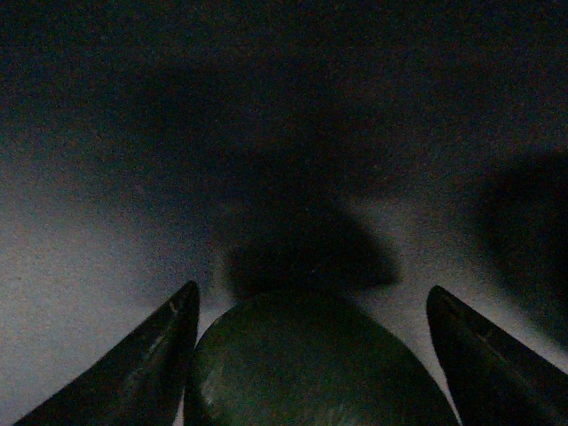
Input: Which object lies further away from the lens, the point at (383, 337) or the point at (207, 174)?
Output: The point at (207, 174)
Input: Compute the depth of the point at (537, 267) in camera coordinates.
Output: 10.8 centimeters
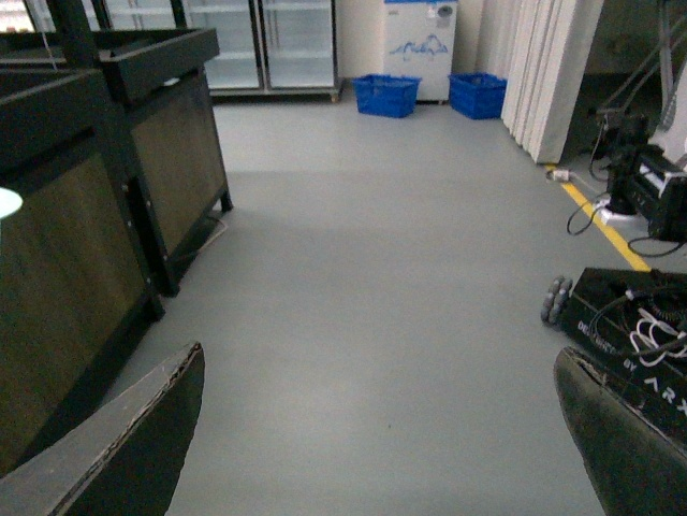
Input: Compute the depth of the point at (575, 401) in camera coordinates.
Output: 9.2 centimeters
